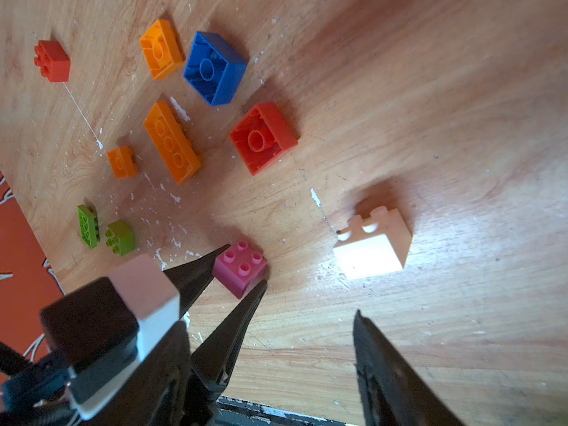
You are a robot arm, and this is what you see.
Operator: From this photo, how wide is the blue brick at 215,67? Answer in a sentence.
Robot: From the image, the width of the blue brick at 215,67 is estimated at 1.5 in.
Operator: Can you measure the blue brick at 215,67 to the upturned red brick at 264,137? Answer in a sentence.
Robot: distance from the blue brick at 215,67 to the upturned red brick at 264,137 is roughly 2.1 in
